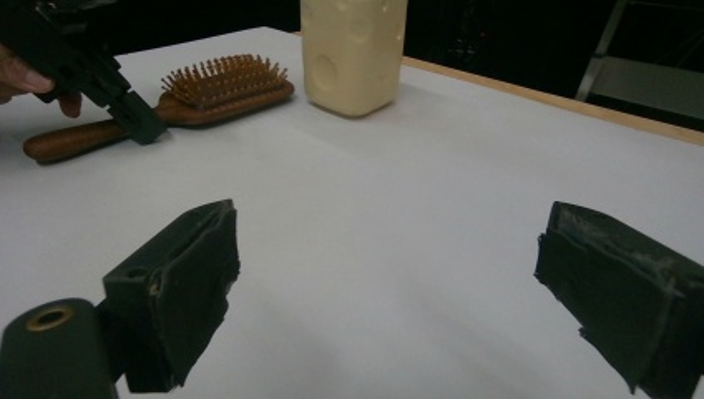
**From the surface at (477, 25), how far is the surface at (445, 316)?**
approx. 77.3 in

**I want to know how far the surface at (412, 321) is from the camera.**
approx. 7.1 in

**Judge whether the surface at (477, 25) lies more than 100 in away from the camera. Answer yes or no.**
no

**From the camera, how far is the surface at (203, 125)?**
approx. 13.5 in

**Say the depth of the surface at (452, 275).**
approx. 8.0 in

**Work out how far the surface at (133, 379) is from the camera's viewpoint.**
approx. 2.6 in

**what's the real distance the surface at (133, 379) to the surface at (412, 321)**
approx. 5.4 in

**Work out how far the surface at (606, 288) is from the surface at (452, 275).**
approx. 5.5 in

